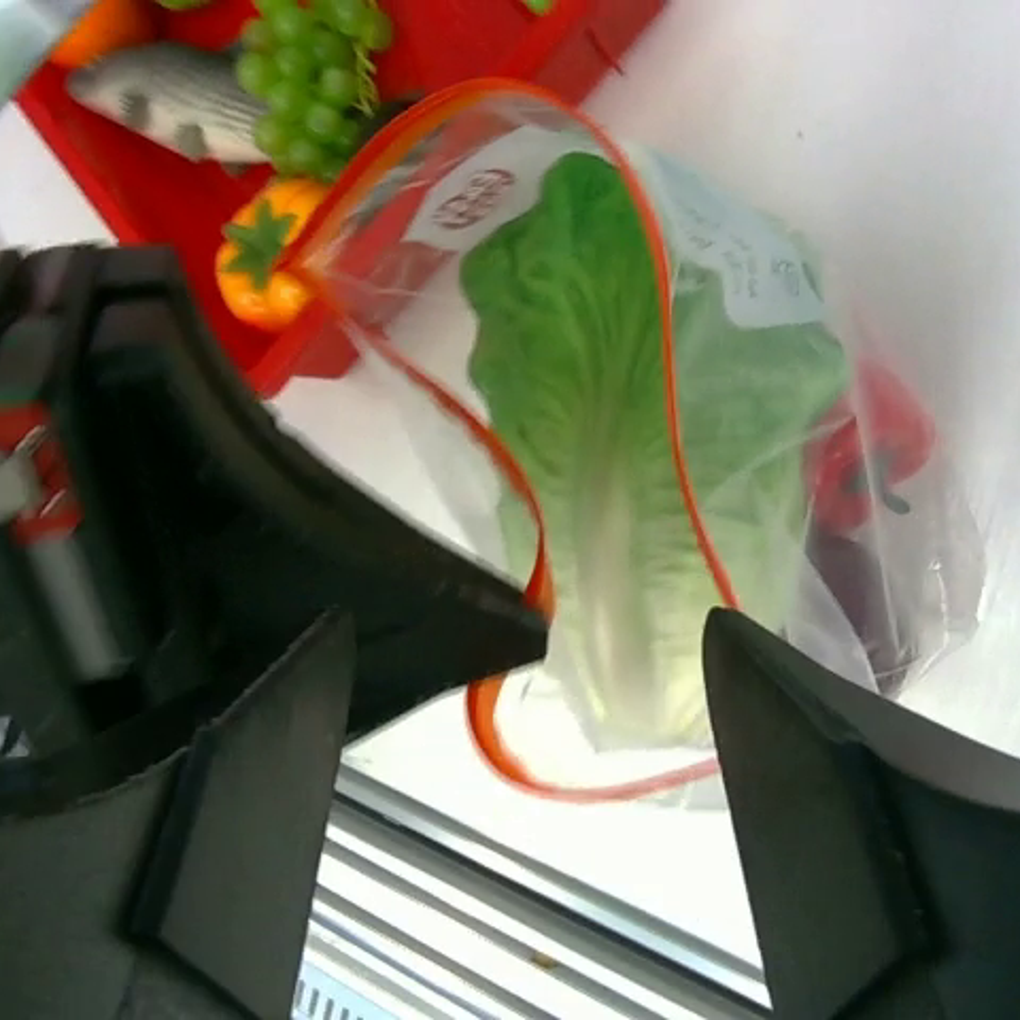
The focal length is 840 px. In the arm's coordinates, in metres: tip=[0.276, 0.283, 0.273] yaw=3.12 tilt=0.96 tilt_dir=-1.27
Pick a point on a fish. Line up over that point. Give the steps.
Fish: pixel (175, 94)
Going straight down, the gripper lands at: (666, 595)
Offset right in the picture ≈ -0.303 m
Offset up in the picture ≈ 0.265 m
Picture right, in the arm's axes = (cos(yaw), sin(yaw)) = (cos(3.12), sin(3.12)) = (-1.000, 0.022)
Picture up, in the arm's axes = (-sin(yaw), cos(yaw)) = (-0.022, -1.000)
Move = offset right · picture right + offset up · picture up = -0.303 · (-1.000, 0.022) + 0.265 · (-0.022, -1.000) = (0.297, -0.272) m
Goal = tip + move = (0.276, 0.283) + (0.297, -0.272) = (0.573, 0.011) m
Length of the move = √(0.297² + (-0.272)²) = 0.403 m
Lined up already (within 0.02 m)? 0.403 ≥ 0.02, so no
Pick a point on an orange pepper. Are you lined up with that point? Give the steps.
Orange pepper: pixel (264, 296)
Going straight down, the gripper lands at: (666, 595)
Offset right in the picture ≈ -0.222 m
Offset up in the picture ≈ 0.136 m
Picture right, in the arm's axes = (cos(yaw), sin(yaw)) = (cos(3.12), sin(3.12)) = (-1.000, 0.022)
Picture up, in the arm's axes = (-sin(yaw), cos(yaw)) = (-0.022, -1.000)
Move = offset right · picture right + offset up · picture up = -0.222 · (-1.000, 0.022) + 0.136 · (-0.022, -1.000) = (0.219, -0.141) m
Goal = tip + move = (0.276, 0.283) + (0.219, -0.141) = (0.495, 0.142) m
Length of the move = √(0.219² + (-0.141)²) = 0.260 m
Lined up (within 0.02 m)? 0.260 ≥ 0.02, so no
